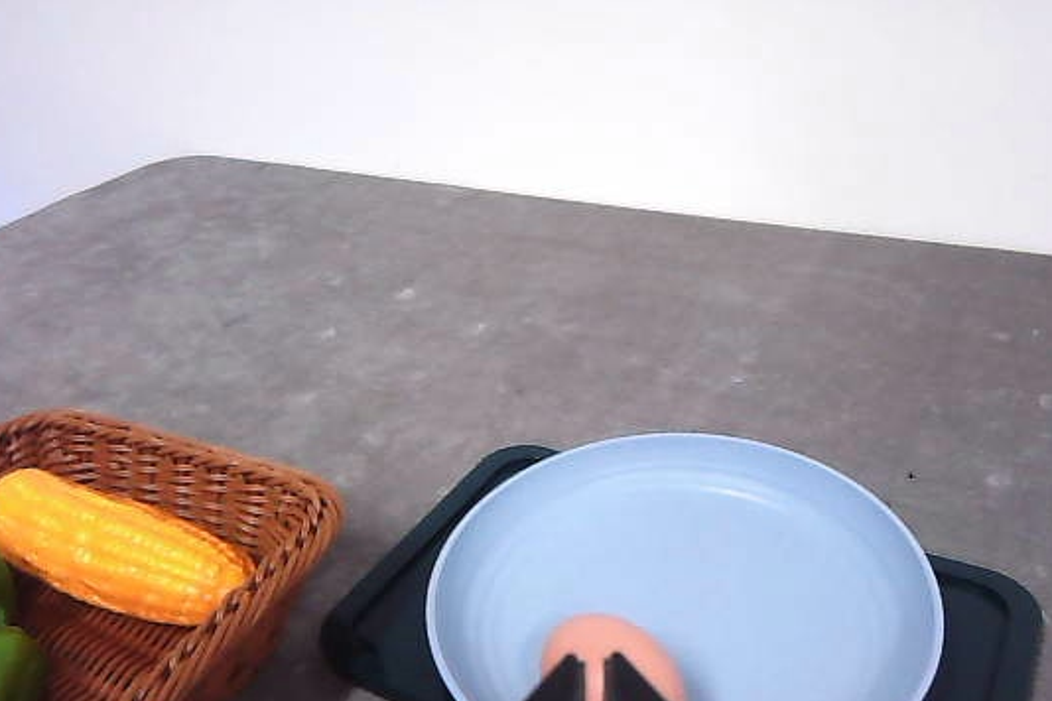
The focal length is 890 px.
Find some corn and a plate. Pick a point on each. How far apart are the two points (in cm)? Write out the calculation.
Corn: at (115, 552), depth ≈ 36.0 cm
Plate: at (790, 595), depth ≈ 37.5 cm
Difference across the image ≈ 27.6 cm
Depth difference = 37.5 - 36.0 = 1.5 cm
Distance = √(difference across the image² + depth difference²) = √(27.6² + 1.5²) = 27.6 cm
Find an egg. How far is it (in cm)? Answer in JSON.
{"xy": [588, 637], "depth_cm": 31.4}
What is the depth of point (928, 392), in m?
0.513
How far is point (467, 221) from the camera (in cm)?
76.1
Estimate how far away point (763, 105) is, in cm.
67.5
